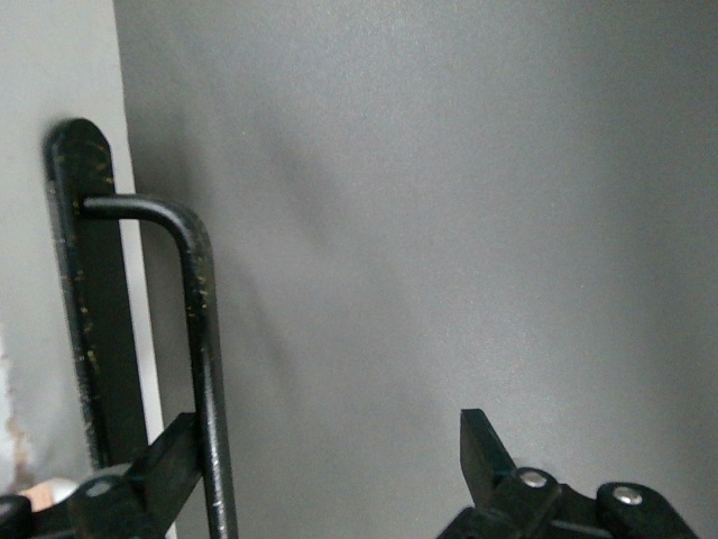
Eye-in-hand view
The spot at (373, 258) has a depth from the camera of 27.5 cm.
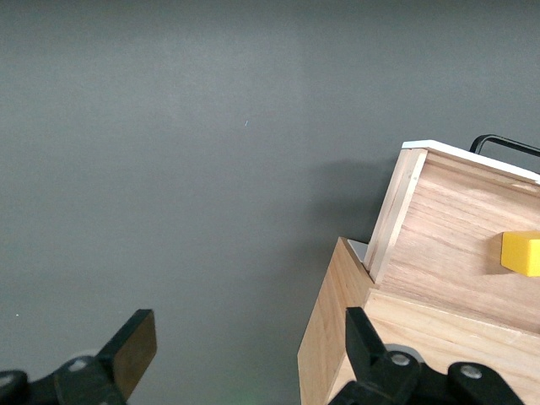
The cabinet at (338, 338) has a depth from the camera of 43.9 cm.
